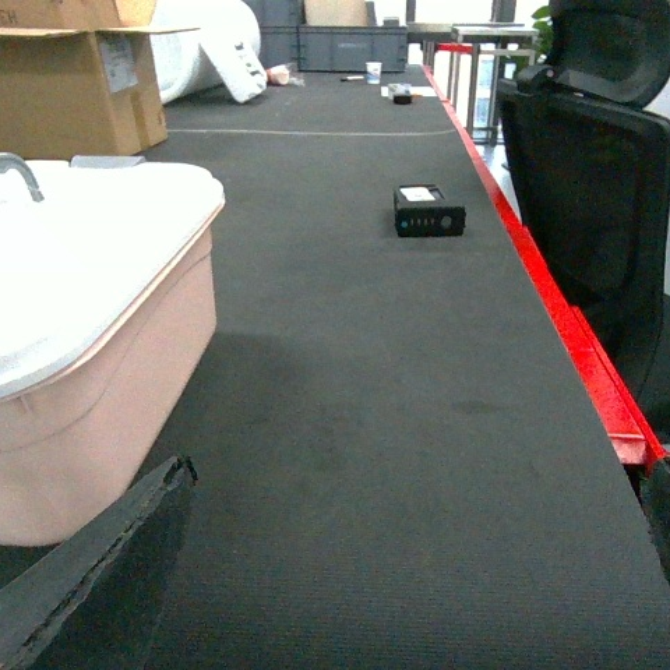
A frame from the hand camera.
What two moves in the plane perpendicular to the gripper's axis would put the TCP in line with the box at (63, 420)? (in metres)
0.166 metres left / 0.106 metres down.
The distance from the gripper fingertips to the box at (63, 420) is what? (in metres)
0.248 metres.
